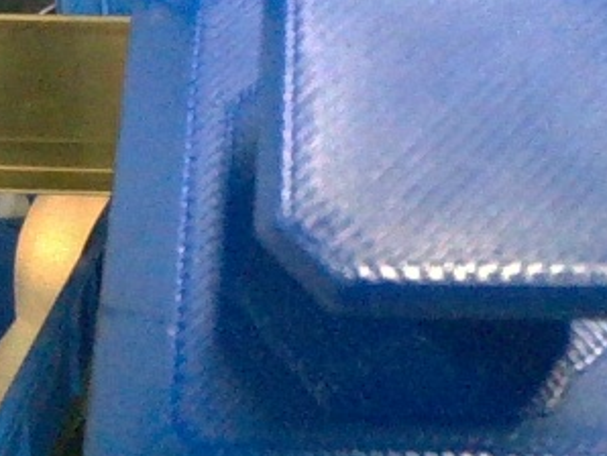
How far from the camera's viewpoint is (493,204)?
5.7 centimetres

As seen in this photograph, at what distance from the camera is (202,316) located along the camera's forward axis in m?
0.061

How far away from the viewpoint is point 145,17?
2.70 inches

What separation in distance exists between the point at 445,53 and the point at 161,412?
33 mm

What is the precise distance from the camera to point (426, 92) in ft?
0.192

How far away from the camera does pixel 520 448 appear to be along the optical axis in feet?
0.202

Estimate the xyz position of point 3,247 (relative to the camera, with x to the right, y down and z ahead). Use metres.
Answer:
(-0.404, 0.026, 1.109)

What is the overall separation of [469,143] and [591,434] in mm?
24

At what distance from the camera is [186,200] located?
0.203 ft

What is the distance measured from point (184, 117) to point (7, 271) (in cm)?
113.1

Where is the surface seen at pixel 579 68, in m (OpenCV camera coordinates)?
(0.020, -0.012, 0.060)

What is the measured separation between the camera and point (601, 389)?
63 millimetres

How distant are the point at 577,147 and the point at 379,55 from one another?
1.5 cm

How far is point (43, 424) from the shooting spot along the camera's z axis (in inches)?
34.61

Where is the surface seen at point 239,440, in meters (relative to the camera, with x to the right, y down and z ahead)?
(-0.005, 0.015, 0.060)

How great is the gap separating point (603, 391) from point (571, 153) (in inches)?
0.73

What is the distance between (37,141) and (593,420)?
1.285 feet

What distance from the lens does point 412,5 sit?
0.060m
